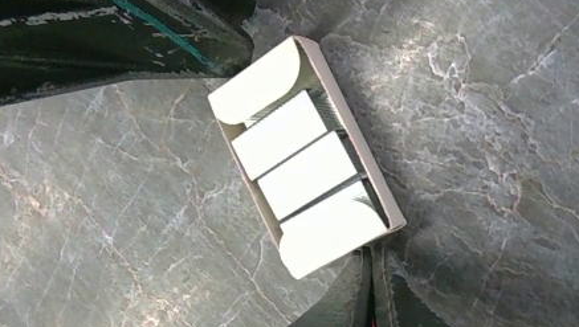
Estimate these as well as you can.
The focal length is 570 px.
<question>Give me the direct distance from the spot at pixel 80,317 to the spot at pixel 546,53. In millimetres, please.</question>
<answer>173 mm.</answer>
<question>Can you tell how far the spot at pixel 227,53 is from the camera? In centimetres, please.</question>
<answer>14.6 cm.</answer>
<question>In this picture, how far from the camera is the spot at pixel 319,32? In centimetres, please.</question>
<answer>15.5 cm.</answer>
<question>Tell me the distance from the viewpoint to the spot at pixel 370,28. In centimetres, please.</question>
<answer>14.8 cm.</answer>
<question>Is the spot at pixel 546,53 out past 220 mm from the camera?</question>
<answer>No.</answer>
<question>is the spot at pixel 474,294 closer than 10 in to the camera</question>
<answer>Yes.</answer>
